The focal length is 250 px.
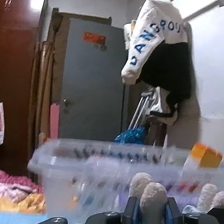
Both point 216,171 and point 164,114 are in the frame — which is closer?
point 216,171

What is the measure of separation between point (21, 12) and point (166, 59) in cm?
172.5

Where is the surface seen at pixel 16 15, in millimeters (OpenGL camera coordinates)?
(-1034, 1036, -2312)

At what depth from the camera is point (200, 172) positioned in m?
0.275

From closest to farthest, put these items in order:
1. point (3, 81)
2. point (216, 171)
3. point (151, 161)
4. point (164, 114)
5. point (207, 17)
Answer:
point (216, 171) → point (151, 161) → point (207, 17) → point (164, 114) → point (3, 81)

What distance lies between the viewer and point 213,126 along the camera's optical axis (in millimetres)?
1279

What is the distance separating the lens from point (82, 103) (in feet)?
9.303

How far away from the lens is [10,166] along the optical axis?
231.2cm

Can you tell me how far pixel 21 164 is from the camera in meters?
2.346

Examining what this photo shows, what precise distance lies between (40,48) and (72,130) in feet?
3.362

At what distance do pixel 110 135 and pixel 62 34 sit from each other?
1381 mm

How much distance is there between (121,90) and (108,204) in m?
2.737

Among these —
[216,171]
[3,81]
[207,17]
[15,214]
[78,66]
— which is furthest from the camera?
[78,66]

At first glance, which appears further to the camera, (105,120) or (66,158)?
(105,120)

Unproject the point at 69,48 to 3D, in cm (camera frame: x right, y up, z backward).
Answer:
(-51.1, 73.7, -276.4)

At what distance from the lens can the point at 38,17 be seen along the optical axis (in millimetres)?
2378

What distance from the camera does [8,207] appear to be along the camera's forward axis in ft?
2.968

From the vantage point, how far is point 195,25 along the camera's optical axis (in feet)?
5.066

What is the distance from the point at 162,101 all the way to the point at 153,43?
1.350 feet

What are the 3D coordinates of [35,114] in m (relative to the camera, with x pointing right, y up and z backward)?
(-0.858, -0.011, -2.637)

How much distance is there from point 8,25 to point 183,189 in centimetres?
255.1

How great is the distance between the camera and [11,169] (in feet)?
7.597
